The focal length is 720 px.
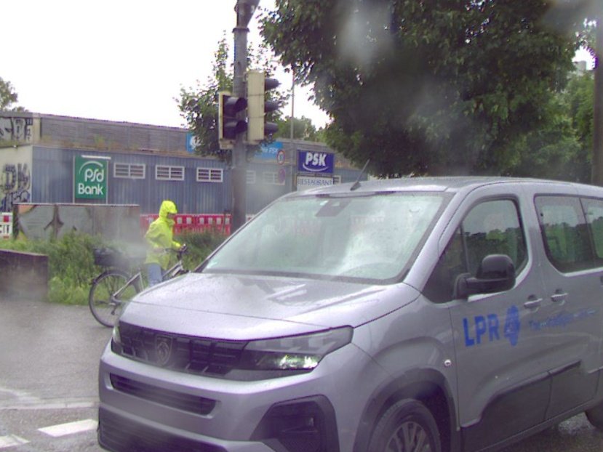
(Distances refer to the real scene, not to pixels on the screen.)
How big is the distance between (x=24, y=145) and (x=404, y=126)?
2402cm

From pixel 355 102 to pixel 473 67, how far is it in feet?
7.68

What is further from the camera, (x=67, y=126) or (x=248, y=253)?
(x=67, y=126)

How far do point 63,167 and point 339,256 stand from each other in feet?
104

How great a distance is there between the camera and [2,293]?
1057 centimetres

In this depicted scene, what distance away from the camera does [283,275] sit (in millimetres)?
4042

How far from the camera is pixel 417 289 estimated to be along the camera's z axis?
3744mm

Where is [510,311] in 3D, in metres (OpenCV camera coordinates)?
(1.16, 0.47, 4.45)

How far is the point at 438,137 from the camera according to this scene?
606 inches

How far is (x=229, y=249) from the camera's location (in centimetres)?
495

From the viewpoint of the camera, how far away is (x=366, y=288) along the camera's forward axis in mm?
3753

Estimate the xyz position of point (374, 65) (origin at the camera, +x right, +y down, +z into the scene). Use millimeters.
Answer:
(1377, -3016, 14612)

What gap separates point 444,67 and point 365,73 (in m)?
1.51

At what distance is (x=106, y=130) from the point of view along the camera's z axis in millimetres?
39515

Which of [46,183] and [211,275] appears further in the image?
[46,183]

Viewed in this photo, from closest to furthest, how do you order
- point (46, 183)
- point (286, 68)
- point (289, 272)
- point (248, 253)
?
point (289, 272)
point (248, 253)
point (286, 68)
point (46, 183)

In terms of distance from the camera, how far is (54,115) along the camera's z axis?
37036mm

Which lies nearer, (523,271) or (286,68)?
(523,271)

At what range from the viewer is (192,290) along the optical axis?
13.2 feet

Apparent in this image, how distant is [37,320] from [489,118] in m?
11.1

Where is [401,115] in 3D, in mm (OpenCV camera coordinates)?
(1943, -2171, 15334)

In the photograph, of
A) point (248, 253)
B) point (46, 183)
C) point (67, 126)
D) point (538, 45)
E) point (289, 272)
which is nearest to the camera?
point (289, 272)

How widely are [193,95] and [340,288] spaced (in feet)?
65.0
